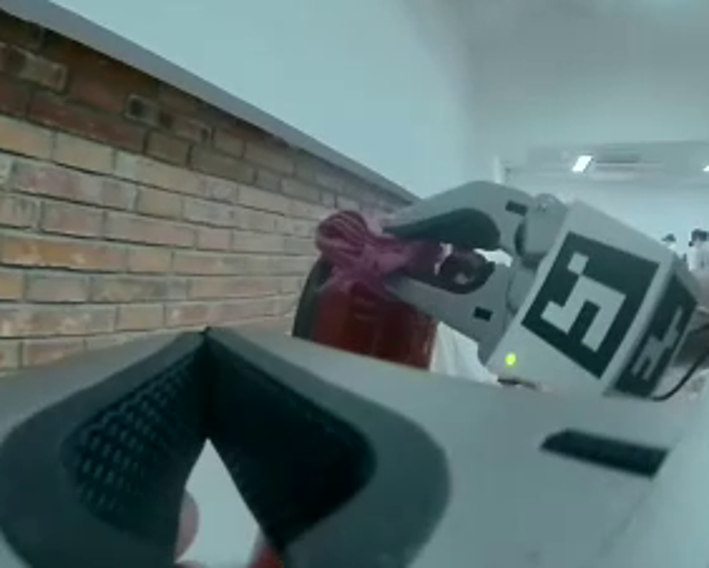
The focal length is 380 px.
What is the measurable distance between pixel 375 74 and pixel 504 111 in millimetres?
2867

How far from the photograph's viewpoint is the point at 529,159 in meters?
4.077

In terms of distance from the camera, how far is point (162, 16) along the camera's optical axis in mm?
422

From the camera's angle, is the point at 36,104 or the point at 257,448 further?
the point at 36,104

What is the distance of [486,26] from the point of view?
2.856 meters

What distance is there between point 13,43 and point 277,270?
2.937ft

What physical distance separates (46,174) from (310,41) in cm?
70.6

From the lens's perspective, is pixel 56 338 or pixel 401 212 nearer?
pixel 401 212

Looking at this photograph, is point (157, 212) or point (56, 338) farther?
point (157, 212)

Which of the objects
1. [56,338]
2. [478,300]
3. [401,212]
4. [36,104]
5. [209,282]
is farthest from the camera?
[209,282]

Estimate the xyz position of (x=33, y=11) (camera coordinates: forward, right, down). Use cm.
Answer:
(27.6, -39.4, -33.2)

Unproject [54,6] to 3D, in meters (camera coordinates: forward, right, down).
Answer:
(0.274, -0.352, -0.327)

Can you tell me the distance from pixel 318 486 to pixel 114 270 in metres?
0.678

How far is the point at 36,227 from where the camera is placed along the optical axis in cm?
45.5

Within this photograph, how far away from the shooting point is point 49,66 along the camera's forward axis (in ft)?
1.267

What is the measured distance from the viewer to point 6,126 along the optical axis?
0.359 m

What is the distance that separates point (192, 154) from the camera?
0.724 meters

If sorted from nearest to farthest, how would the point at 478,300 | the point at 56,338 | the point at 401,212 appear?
the point at 478,300 < the point at 401,212 < the point at 56,338

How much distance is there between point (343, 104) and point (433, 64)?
4.257ft

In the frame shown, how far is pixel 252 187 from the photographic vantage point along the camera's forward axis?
0.941 metres

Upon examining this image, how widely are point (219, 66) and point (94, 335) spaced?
55.7 centimetres

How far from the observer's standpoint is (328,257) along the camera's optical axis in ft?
1.009

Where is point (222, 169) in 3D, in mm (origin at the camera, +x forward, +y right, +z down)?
(822, -297, -257)
